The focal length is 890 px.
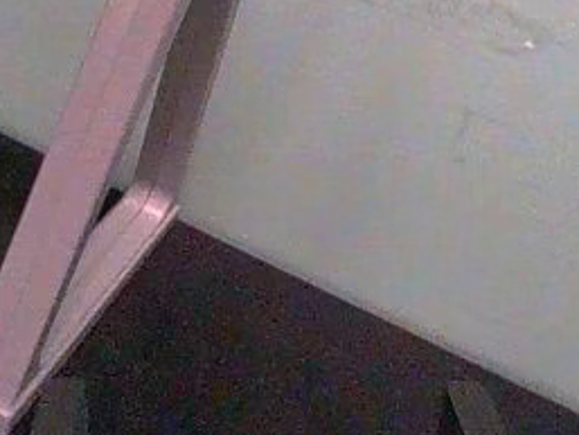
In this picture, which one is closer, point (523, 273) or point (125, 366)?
point (125, 366)

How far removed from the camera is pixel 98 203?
281 millimetres

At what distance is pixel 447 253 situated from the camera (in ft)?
1.442

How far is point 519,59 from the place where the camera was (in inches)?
15.48

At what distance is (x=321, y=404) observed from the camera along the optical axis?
1.262 feet

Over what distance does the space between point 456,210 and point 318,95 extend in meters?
0.085

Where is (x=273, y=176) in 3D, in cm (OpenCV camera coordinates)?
(-0.8, -2.1, 43.9)

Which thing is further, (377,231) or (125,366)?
(377,231)

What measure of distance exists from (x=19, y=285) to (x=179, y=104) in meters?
0.130

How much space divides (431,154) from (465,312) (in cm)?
8.5

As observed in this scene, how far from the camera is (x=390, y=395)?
1.339 ft

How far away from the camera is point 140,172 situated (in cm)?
41.6

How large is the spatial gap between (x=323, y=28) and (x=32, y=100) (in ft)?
0.526

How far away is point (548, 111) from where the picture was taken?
40.1 centimetres

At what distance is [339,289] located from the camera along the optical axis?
460mm

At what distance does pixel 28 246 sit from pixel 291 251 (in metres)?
0.191

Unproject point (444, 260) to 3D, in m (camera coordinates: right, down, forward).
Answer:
(0.075, 0.020, 0.442)

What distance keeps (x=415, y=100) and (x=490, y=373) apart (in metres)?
0.144

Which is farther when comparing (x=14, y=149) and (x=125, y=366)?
(x=14, y=149)

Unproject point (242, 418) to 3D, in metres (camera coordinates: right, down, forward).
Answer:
(-0.019, 0.078, 0.359)

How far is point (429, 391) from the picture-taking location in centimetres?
42.2
